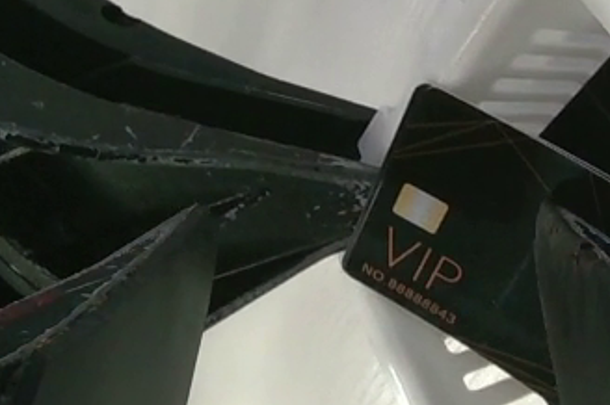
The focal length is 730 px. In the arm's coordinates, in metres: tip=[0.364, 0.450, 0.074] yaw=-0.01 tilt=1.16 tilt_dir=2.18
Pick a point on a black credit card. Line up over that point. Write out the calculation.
Black credit card: pixel (441, 246)
Where the gripper would land: (547, 201)
Offset right in the image ≈ 0.004 m
Offset up in the image ≈ -0.006 m
Image right, in the arm's axes = (cos(yaw), sin(yaw)) = (cos(-0.01), sin(-0.01)) = (1.000, -0.010)
Image up, in the arm's axes = (-sin(yaw), cos(yaw)) = (0.010, 1.000)
Move = offset right * image right + offset up * image up = 0.004 * (1.000, -0.010) + (-0.006) * (0.010, 1.000) = (0.004, -0.006) m
Goal = tip + move = (0.364, 0.450) + (0.004, -0.006) = (0.368, 0.444) m
Distance to move = sqrt(0.004^2 + (-0.006)^2) = 0.007 m
Lined up already (within 0.02 m)? 0.007 < 0.02, so yes
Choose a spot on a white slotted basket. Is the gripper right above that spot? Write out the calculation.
White slotted basket: pixel (540, 19)
Where the gripper would land: (547, 201)
Offset right in the image ≈ 0.024 m
Offset up in the image ≈ 0.040 m
Image right, in the arm's axes = (cos(yaw), sin(yaw)) = (cos(-0.01), sin(-0.01)) = (1.000, -0.010)
Image up, in the arm's axes = (-sin(yaw), cos(yaw)) = (0.010, 1.000)
Move = offset right * image right + offset up * image up = 0.024 * (1.000, -0.010) + 0.040 * (0.010, 1.000) = (0.024, 0.040) m
Goal = tip + move = (0.364, 0.450) + (0.024, 0.040) = (0.388, 0.490) m
Distance to move = sqrt(0.024^2 + 0.040^2) = 0.047 m
Lined up (within 0.02 m)? 0.047 >= 0.02, so no
